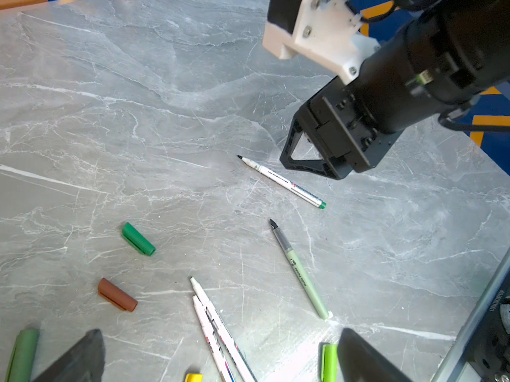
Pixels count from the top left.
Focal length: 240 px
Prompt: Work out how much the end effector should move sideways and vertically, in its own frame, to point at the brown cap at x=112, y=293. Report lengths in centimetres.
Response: Left by 10.6 centimetres and down by 8.8 centimetres

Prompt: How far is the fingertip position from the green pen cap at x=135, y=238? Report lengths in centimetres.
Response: 18.8 centimetres

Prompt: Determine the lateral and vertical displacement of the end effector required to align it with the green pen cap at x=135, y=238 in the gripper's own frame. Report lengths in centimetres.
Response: Left by 9.1 centimetres and down by 5.6 centimetres

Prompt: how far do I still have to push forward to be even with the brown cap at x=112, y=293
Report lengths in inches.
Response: 4.5 inches

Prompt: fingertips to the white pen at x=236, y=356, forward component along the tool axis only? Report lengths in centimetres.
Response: 8.7 centimetres

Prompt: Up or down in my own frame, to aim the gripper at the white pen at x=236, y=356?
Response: Down

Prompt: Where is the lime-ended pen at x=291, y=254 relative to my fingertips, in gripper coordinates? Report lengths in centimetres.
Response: Right by 8.5 centimetres, down by 8.8 centimetres and forward by 16.9 centimetres

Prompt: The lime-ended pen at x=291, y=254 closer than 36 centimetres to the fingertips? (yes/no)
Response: Yes

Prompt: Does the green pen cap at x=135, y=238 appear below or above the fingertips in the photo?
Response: Above

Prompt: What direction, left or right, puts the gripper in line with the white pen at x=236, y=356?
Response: Right

